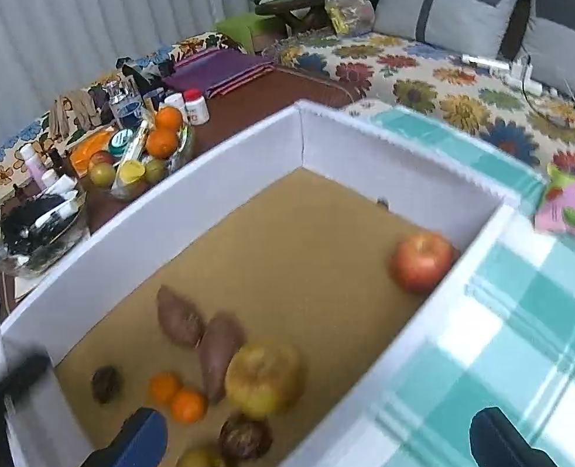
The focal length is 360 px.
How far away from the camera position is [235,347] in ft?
1.01

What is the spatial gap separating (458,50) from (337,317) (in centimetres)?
120.4

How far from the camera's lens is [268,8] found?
1197 millimetres

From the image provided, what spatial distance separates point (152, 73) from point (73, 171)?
497 mm

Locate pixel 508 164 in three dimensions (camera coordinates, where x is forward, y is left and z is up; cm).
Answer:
(50.7, -35.5, 13.1)

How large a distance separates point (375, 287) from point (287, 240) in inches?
4.72

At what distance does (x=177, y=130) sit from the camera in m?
0.69

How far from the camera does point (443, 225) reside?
392 millimetres

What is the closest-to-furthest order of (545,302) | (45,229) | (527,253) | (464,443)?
(464,443) → (545,302) → (527,253) → (45,229)

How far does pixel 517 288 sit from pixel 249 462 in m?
0.34

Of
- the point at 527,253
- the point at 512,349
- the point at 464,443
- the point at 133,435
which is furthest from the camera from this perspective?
the point at 527,253

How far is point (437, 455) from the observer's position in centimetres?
24.5

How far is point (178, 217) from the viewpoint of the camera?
0.41 metres

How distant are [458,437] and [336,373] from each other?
0.13m

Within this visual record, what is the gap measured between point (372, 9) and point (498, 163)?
1099mm

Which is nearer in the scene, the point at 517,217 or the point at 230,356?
the point at 230,356

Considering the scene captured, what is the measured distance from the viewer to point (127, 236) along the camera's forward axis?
0.37 m

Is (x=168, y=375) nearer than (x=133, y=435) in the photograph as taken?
No

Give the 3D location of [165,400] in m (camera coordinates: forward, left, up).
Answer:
(0.290, 0.115, -0.147)

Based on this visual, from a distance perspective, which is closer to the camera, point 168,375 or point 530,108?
point 168,375

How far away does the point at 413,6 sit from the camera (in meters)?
1.13

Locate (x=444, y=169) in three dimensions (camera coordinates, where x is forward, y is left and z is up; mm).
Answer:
(354, -163, 74)

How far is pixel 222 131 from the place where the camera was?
80.5 cm
